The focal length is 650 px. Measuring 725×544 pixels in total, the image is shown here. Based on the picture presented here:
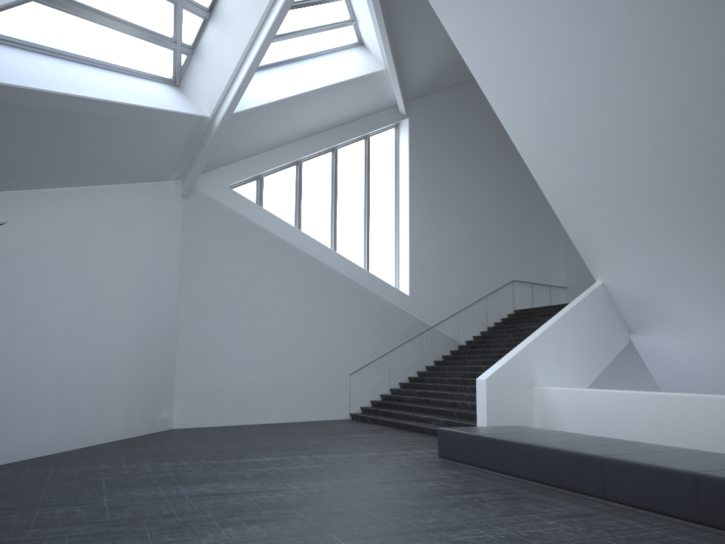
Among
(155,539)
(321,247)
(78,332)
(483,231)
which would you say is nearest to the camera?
(155,539)

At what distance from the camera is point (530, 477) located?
7.82 meters

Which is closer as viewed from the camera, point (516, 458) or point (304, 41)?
point (516, 458)

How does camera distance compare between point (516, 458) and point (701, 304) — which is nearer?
point (516, 458)

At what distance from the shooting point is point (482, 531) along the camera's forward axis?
19.4 feet

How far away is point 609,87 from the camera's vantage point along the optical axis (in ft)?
35.9

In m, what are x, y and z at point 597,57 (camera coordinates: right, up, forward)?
(3.81, 3.48, 10.59)

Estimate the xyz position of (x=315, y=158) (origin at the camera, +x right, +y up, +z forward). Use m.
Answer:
(-1.40, 3.39, 19.64)

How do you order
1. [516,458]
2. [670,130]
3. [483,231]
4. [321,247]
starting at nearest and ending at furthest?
[516,458] → [670,130] → [321,247] → [483,231]

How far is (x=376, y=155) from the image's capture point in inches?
834

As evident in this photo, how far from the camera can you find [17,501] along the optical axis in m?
7.13

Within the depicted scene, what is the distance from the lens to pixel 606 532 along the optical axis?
590 centimetres

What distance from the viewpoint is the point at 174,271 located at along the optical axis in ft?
51.4

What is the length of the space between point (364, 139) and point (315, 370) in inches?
300

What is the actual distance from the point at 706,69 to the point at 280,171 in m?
12.0

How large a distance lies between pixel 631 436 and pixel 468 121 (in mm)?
14597

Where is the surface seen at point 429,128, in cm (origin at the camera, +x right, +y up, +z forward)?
(225, 482, 2201)

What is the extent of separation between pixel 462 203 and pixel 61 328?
1468 cm

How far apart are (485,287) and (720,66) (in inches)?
565

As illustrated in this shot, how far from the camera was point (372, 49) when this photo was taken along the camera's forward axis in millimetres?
18119

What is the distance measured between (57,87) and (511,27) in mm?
7522

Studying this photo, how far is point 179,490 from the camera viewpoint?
781 centimetres

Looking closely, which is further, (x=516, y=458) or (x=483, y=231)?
(x=483, y=231)
